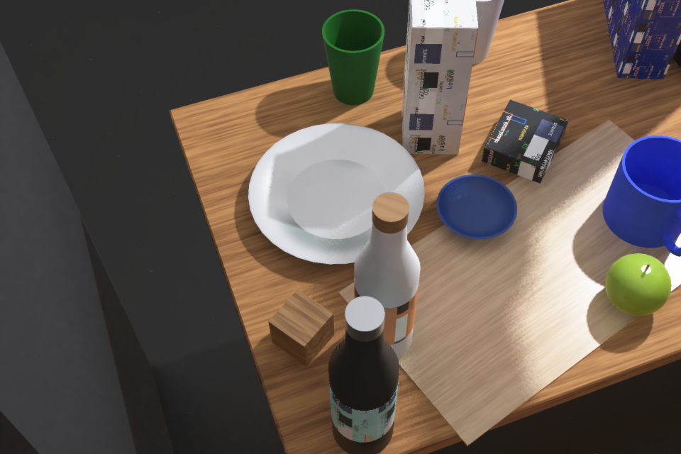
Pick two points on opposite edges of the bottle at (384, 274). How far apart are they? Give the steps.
True size ≈ 5.8 cm
Edges: (354, 271), (419, 278)
Size in the image = √((419 - 354)² + (278 - 271)²) = 65 px
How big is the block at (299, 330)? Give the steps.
True size ≈ 6.2 cm
Edges: (283, 350), (320, 304)
Size in the image = √((320 - 283)² + (350 - 304)²) = 59 px
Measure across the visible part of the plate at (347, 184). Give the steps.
True size ≈ 20.0 cm
Edges: (261, 230), (408, 152)
Size in the image = √((408 - 261)² + (230 - 152)²) = 166 px
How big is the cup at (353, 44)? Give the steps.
True size ≈ 11.6 cm
Edges: (353, 9), (353, 104)
Size in the image = 104 - 9 = 95 px
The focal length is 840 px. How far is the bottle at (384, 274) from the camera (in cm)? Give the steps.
Depth = focal length × true size / size in the image = 840 × 5.8 / 65 = 75.0 cm
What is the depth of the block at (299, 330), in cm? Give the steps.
Depth = focal length × true size / size in the image = 840 × 6.2 / 59 = 88.3 cm
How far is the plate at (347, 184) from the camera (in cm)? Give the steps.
Depth = focal length × true size / size in the image = 840 × 20.0 / 166 = 101.2 cm
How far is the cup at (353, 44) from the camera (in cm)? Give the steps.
Depth = focal length × true size / size in the image = 840 × 11.6 / 95 = 102.6 cm
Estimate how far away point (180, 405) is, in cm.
151.7
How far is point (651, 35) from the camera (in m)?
1.02
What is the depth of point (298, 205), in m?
0.97
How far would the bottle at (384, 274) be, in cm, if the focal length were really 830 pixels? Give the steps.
Depth = focal length × true size / size in the image = 830 × 5.8 / 65 = 74.1 cm
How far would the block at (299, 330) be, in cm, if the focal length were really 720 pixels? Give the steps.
Depth = focal length × true size / size in the image = 720 × 6.2 / 59 = 75.7 cm
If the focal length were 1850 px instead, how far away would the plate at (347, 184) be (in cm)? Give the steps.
Depth = focal length × true size / size in the image = 1850 × 20.0 / 166 = 222.9 cm
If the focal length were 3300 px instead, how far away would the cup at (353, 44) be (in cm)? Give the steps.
Depth = focal length × true size / size in the image = 3300 × 11.6 / 95 = 402.9 cm
